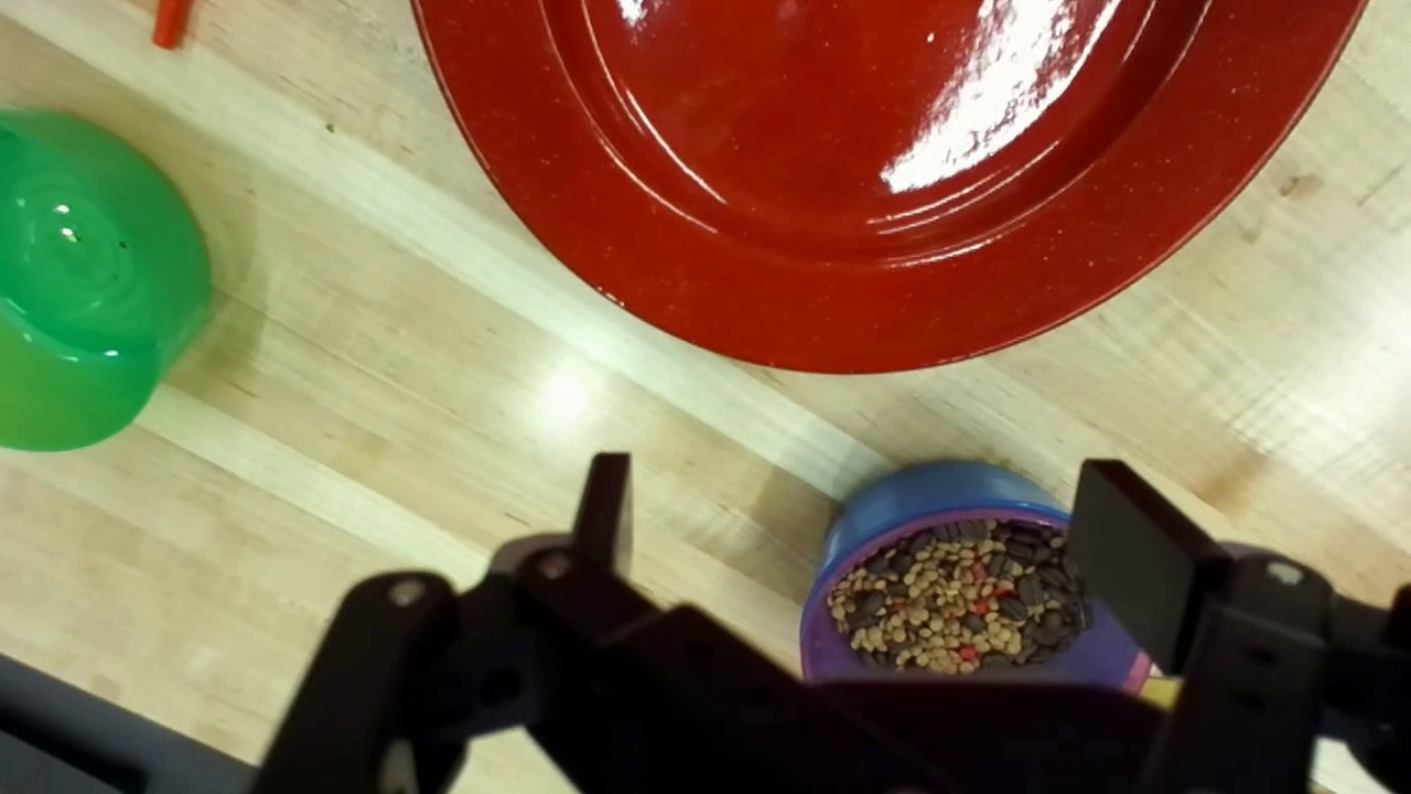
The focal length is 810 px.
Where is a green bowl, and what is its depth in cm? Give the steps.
Position in the image: (100, 277)
Endpoints: (106, 130), (106, 438)
Size in the image = 438 − 130 = 308 px
Real size ≈ 10.5 cm
Depth = focal length × real size / size in the image = 810 × 10.5 / 308 = 27.6 cm
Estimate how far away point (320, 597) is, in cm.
37.0
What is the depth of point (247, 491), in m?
0.35
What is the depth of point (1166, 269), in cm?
27.1
